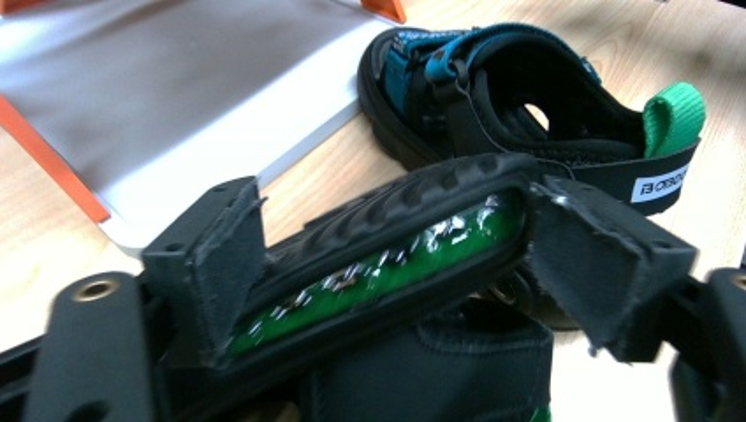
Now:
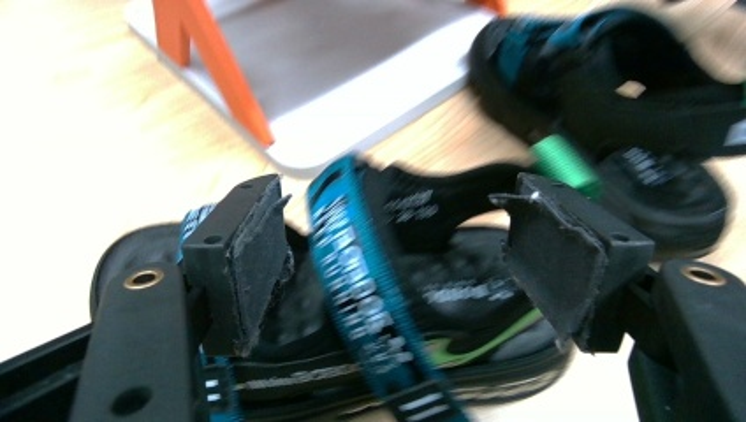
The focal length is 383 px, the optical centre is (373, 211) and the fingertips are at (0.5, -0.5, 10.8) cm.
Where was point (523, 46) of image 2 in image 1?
[406, 69]
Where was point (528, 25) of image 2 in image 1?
[409, 44]
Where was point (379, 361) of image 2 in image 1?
out of view
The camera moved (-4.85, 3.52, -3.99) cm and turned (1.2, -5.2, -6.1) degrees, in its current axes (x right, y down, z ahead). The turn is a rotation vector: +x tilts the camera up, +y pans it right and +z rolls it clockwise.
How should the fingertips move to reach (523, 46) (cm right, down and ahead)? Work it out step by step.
In image 1: (406, 69)
Lens distortion: small
Without the rotation = (406, 69) rotated by (-1.2, 5.2, 6.1) degrees = (456, 82)
Shift in x = 456 - 523 = -67 px
Pixels from centre = 456 - 373 = 83 px
Depth = (focal length * move right - pixels from centre * move ahead) / shift = (383 * (-4.85) - 83 * (-3.99)) / (-67) = (-1857.55 - (-331.17)) / (-67) = -1526.38 / (-67) = 22.8 cm
Right of the camera = (x - centre x) * depth / focal length = (523 - 373) * 22.8 / 383 = 8.9 cm
Down from the camera = (y - centre y) * depth / focal length = (46 - 211) * 22.8 / 383 = -9.8 cm
Offset = (right, down, depth) - fingertips = (8.9, -9.8, 22.8) - (0.5, -0.5, 10.8) = (8.4, -9.3, 12.0) cm
Would closing now pinch that exact spot? no
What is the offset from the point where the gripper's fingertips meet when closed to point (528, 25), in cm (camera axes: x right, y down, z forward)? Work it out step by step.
In image 1: (409, 44)
Lens distortion: small
Without the rotation = (409, 44) rotated by (-1.2, 5.2, 6.1) degrees = (461, 58)
Shift in x = 461 - 528 = -67 px
Pixels from centre = 461 - 373 = 88 px
Depth = (focal length * move right - pixels from centre * move ahead) / shift = (383 * (-4.85) - 88 * (-3.99)) / (-67) = (-1857.55 - (-351.12)) / (-67) = -1506.43 / (-67) = 22.5 cm
Right of the camera = (x - centre x) * depth / focal length = (528 - 373) * 22.5 / 383 = 9.1 cm
Down from the camera = (y - centre y) * depth / focal length = (25 - 211) * 22.5 / 383 = -10.9 cm
Offset = (right, down, depth) - fingertips = (9.1, -10.9, 22.5) - (0.5, -0.5, 10.8) = (8.6, -10.4, 11.7) cm
Would closing now pinch that exact spot? no
